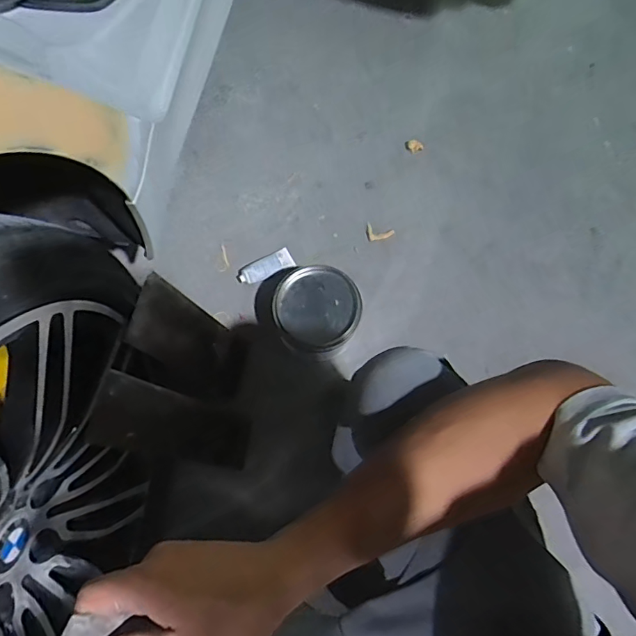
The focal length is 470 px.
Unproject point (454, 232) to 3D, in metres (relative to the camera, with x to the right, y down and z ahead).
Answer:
(0.264, -0.165, 0.917)

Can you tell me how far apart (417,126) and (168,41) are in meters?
0.510

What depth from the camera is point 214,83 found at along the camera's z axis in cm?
100.8

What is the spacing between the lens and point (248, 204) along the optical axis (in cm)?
95.3

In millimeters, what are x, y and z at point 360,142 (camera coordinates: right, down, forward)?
(89, -366, 988)

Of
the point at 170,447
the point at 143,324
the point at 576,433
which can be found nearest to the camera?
the point at 576,433

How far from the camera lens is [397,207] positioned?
928mm

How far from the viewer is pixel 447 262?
911 millimetres

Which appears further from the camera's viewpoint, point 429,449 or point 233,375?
point 233,375

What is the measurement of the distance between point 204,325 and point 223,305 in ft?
0.529

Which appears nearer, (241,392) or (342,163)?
(241,392)

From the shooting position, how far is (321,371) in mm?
869

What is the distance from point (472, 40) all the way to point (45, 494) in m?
1.066

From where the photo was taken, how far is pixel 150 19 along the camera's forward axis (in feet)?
2.090

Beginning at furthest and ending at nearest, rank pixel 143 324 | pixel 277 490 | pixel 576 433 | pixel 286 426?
pixel 286 426 → pixel 277 490 → pixel 143 324 → pixel 576 433

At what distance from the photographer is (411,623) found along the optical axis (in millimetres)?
432

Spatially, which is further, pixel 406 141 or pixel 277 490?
pixel 406 141

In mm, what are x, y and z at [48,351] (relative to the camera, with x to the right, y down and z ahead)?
(-247, 30, 432)

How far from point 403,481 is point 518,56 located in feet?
3.035

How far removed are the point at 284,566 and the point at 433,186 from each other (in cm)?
80.4

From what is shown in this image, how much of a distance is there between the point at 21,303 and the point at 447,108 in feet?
2.765

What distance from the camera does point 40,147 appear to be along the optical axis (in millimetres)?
355

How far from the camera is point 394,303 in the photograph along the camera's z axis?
909 millimetres
